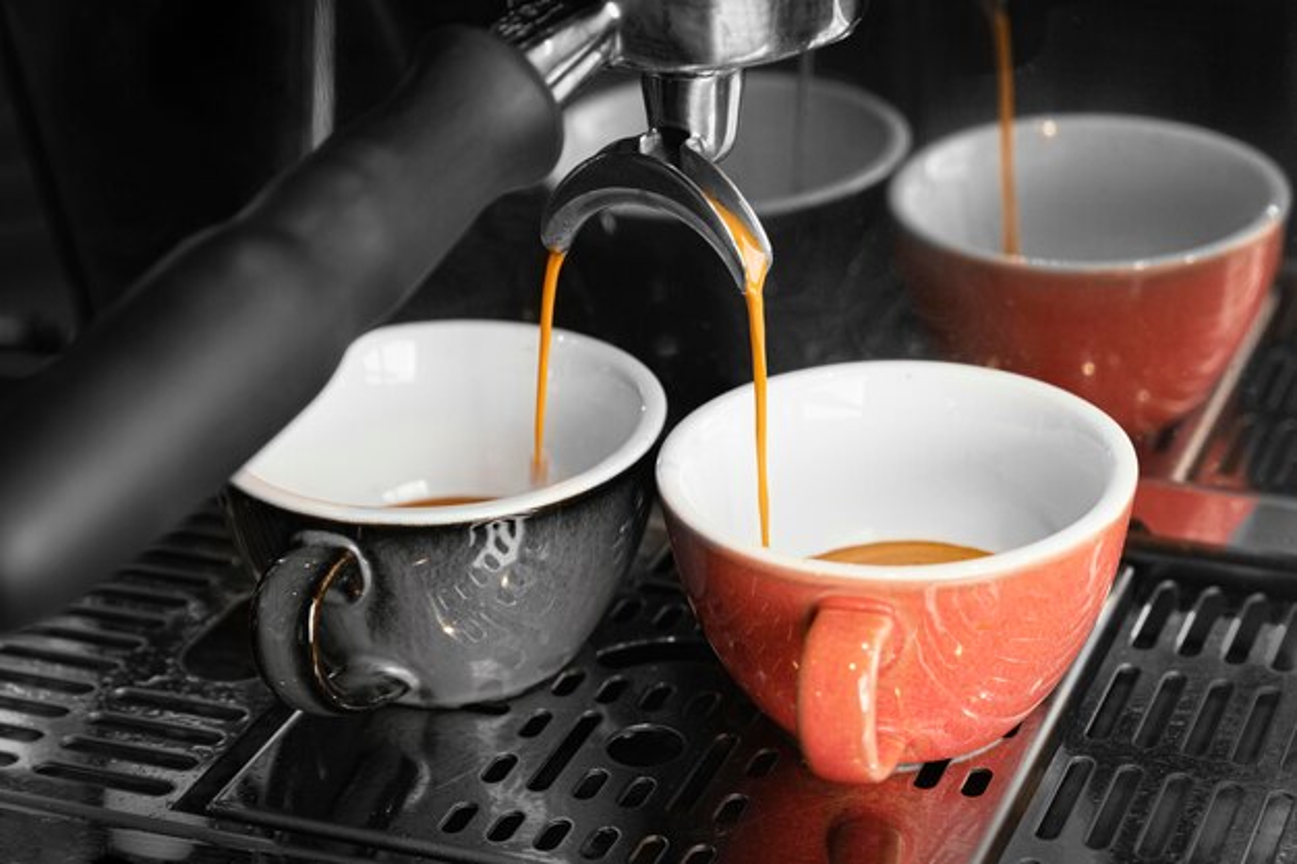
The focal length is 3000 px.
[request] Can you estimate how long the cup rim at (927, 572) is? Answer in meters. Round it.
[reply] 0.09 m
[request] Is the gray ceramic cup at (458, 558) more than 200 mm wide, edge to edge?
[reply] No
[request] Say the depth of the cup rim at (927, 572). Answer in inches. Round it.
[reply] 22 in
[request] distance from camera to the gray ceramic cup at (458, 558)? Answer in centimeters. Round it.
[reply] 61 cm
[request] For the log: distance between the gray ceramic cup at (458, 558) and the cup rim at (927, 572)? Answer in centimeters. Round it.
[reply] 10 cm
